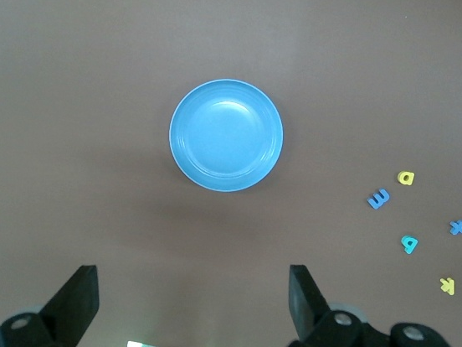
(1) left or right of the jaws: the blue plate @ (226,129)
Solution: From what I can see, right.
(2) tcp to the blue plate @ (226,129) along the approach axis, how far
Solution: 42.3 cm from the fingertips.
